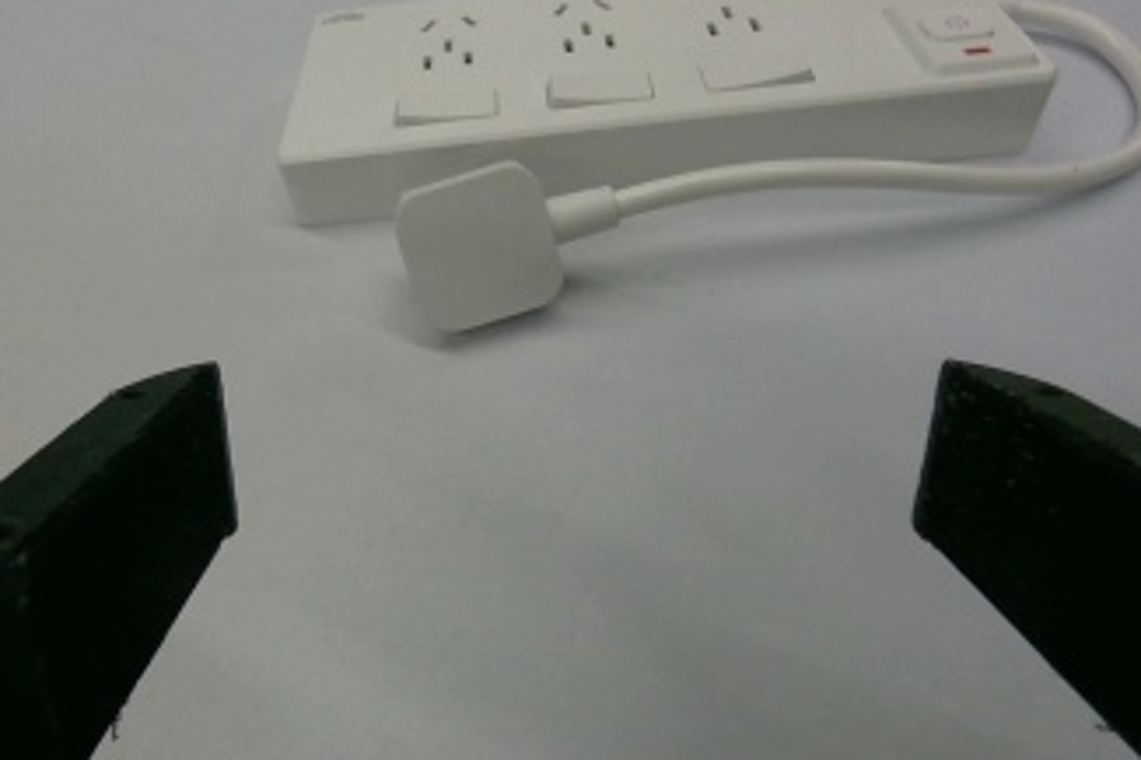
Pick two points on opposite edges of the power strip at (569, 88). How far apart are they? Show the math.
Physical span ≈ 20.8 cm
Endpoints: (290, 118), (1028, 41)
Span in pixels = √((1028 - 290)² + (118 - 41)²) = 742 px
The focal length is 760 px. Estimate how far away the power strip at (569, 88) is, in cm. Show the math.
Depth = focal length × physical span / span in pixels = 760 × 20.8 / 742 = 21.3 cm
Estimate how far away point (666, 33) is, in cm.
23.1
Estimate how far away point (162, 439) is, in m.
0.078
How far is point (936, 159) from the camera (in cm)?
21.7
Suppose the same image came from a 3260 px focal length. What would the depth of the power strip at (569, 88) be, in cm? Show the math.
Depth = focal length × physical span / span in pixels = 3260 × 20.8 / 742 = 91.4 cm
